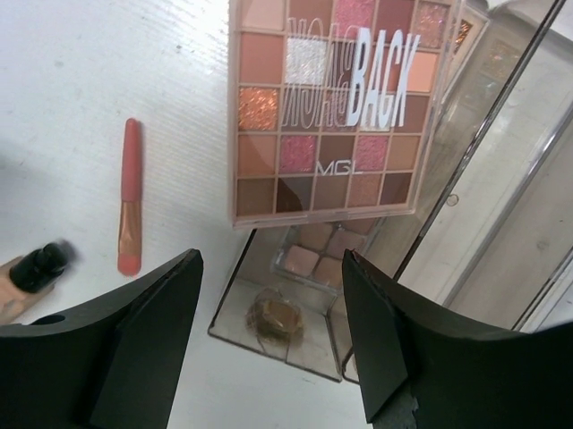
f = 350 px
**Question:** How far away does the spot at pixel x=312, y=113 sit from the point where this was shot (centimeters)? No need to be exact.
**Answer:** About 15 centimeters.

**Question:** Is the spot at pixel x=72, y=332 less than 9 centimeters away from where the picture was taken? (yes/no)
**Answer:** Yes.

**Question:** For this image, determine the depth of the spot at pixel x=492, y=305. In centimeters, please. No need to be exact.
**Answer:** About 26 centimeters.

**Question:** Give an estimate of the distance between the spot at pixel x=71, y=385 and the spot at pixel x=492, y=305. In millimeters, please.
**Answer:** About 279 millimeters.

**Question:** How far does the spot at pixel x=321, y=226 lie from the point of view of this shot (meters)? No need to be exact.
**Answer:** About 0.21 meters.

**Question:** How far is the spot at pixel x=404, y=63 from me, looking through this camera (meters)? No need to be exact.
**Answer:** About 0.15 meters.

